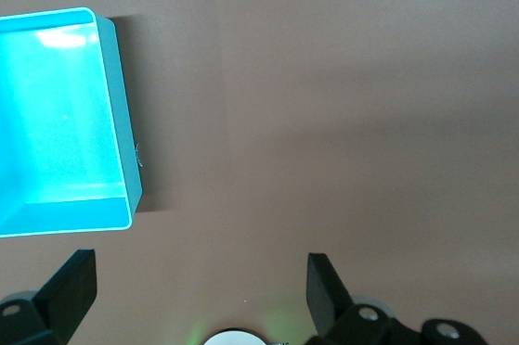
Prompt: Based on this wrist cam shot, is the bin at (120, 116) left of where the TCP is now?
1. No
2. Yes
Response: 2

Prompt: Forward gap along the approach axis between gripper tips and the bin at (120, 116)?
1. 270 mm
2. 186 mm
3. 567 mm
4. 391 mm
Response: 4

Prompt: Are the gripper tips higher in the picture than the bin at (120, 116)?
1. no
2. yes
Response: 1

